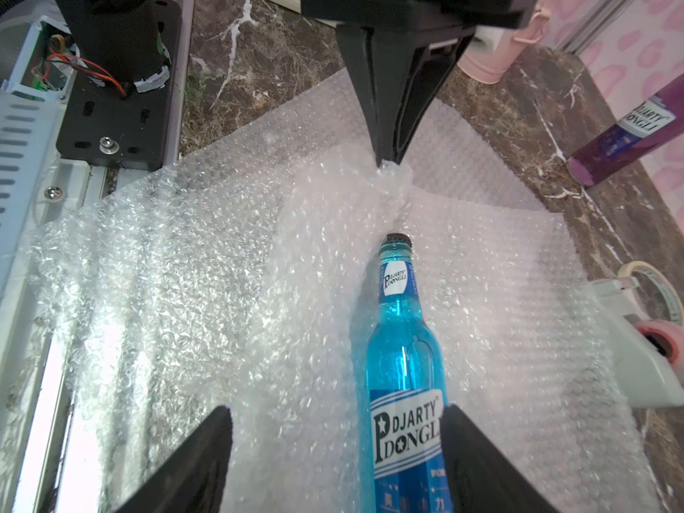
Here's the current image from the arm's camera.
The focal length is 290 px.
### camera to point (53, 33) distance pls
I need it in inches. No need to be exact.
9 inches

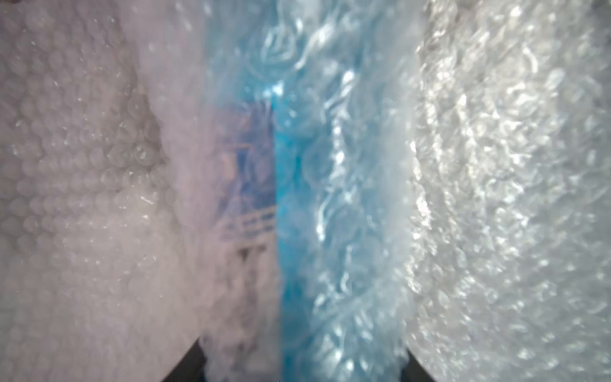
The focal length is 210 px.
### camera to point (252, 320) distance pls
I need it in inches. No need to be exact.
3 inches

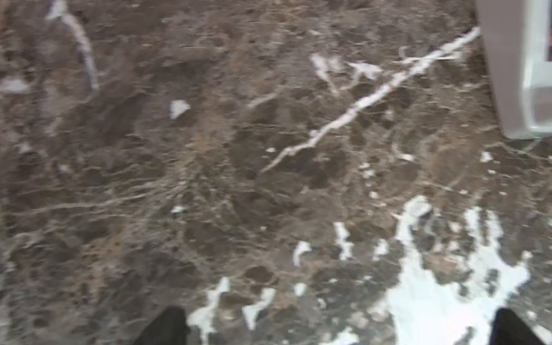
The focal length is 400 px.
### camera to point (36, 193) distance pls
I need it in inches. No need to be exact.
9 inches

